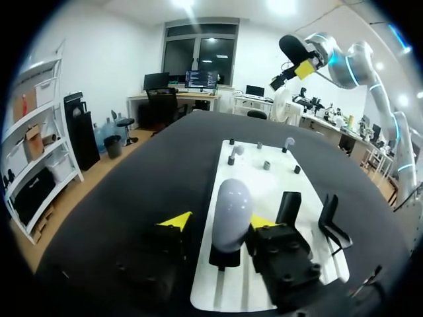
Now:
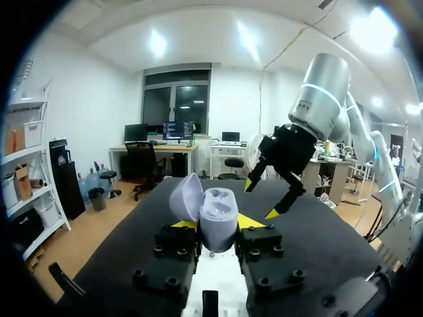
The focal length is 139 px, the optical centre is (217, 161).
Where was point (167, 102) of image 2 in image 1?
[190, 53]
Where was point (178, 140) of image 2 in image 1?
[201, 88]
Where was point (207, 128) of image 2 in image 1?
[232, 80]
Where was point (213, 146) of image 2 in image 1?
[237, 97]
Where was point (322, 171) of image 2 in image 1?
[342, 142]
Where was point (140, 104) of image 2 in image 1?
[161, 54]
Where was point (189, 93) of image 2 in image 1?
[214, 45]
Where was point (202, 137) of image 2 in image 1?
[225, 88]
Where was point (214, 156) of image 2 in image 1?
[236, 107]
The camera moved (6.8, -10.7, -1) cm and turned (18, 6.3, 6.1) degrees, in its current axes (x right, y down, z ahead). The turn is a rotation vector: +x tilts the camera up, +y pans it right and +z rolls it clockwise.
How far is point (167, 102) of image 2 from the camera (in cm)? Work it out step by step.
Match in image 1: (190, 53)
Lens distortion: too large to triangulate
Estimated depth: about 283.2 cm
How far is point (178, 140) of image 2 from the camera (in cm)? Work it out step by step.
Match in image 1: (201, 88)
Lens distortion: too large to triangulate
Estimated depth: about 249.8 cm
